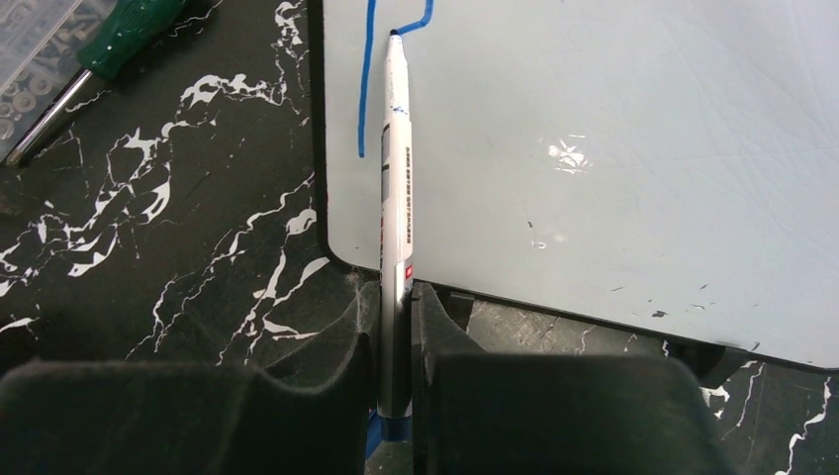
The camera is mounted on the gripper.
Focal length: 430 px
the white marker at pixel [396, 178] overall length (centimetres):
12.4
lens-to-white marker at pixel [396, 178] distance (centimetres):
13.4
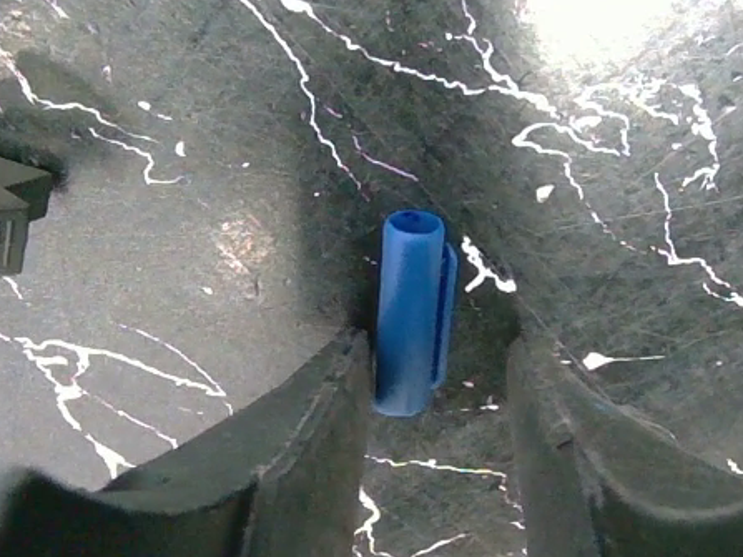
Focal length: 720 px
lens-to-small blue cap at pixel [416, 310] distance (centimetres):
13.6
